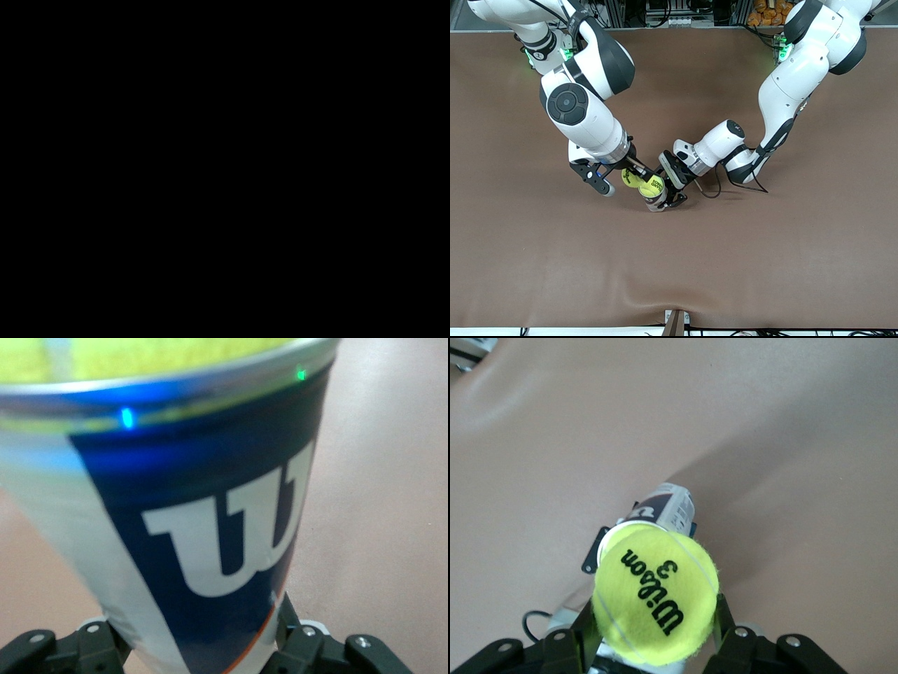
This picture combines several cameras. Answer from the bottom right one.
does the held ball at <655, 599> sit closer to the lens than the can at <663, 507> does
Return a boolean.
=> True
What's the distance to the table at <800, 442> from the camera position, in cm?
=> About 38.4 cm
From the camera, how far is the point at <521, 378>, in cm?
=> About 40.6 cm
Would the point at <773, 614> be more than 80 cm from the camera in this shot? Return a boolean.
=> False
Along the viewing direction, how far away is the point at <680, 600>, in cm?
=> About 12.7 cm
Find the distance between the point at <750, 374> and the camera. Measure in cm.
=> About 37.1 cm
